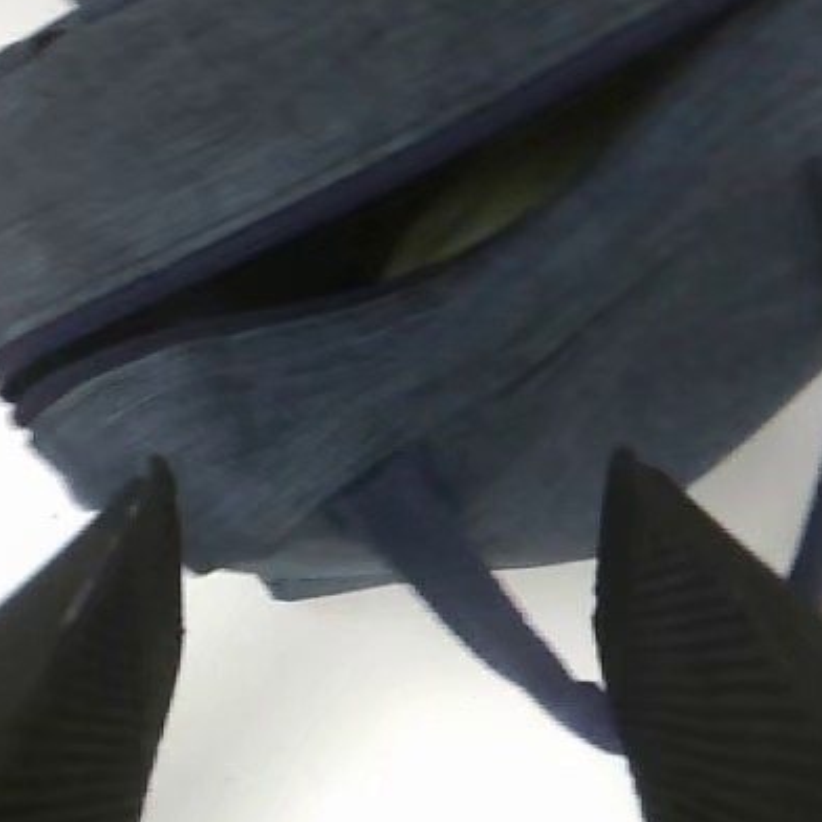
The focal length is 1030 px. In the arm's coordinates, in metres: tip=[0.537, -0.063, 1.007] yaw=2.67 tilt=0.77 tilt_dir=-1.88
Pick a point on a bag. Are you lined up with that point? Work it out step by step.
Bag: at (353, 131)
Spot straight below the gripper: (439, 587)
Gap right in the picture ≈ -0.012 m
Gap up in the picture ≈ 0.083 m
Picture right, in the arm's axes = (cos(yaw), sin(yaw)) = (cos(2.67), sin(2.67)) = (-0.891, 0.454)
Picture up, in the arm's axes = (-sin(yaw), cos(yaw)) = (-0.454, -0.891)
Move = gap right * picture right + gap up * picture up = -0.012 * (-0.891, 0.454) + 0.083 * (-0.454, -0.891) = (-0.027, -0.079) m
Goal = tip + move = (0.537, -0.063) + (-0.027, -0.079) = (0.510, -0.142) m
Distance to move = sqrt((-0.027)^2 + (-0.079)^2) = 0.083 m
Lined up (within 0.02 m)? 0.083 >= 0.02, so no
